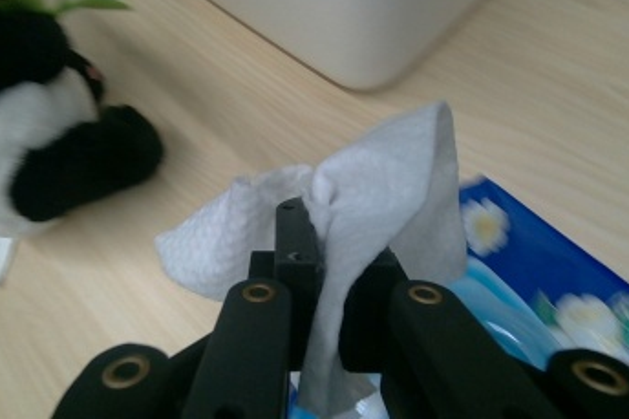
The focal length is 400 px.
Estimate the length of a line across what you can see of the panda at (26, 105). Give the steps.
Actual size ≈ 12.4 cm
Opposite edges: (26, 11), (26, 235)
Apparent size = 235 - 11 = 224 px
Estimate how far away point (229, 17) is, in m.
0.33
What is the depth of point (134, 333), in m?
0.24
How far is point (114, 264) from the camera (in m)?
0.26
